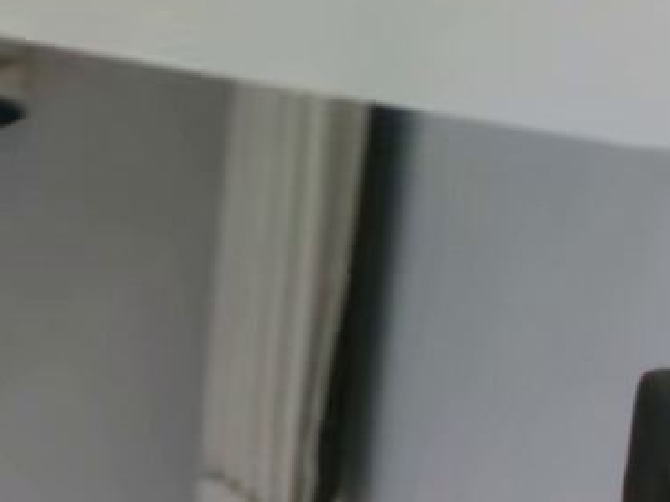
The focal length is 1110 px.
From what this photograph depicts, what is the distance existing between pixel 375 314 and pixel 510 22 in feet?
2.35

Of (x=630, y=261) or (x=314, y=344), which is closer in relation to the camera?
(x=630, y=261)

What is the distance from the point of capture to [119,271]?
1294 millimetres

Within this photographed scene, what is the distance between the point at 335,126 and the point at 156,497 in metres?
0.51

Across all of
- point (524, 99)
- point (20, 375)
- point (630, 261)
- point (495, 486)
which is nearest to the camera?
point (524, 99)

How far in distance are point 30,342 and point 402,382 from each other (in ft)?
1.61

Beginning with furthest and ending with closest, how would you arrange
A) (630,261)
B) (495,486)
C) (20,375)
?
(20,375) → (495,486) → (630,261)

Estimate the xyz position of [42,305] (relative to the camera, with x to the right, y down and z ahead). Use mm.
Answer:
(-331, 62, 1275)

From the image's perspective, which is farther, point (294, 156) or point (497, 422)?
point (294, 156)

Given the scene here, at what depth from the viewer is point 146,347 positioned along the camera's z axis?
1.30 metres

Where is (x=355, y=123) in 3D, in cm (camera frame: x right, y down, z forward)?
(2.0, -12.6, 109.0)

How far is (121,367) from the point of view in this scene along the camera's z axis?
1.30 metres

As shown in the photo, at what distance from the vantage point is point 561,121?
0.52 meters

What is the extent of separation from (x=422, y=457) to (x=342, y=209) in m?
0.27

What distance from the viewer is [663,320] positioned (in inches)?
24.14

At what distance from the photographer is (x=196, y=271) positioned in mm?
1314

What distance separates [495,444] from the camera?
80.4cm

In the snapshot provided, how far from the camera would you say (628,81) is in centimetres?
43.6

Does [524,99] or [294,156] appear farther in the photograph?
[294,156]

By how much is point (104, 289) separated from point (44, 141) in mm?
183

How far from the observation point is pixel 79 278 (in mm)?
1284

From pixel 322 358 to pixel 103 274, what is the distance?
1.058 feet

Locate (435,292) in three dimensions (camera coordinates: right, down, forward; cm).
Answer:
(8.4, 3.5, 93.5)
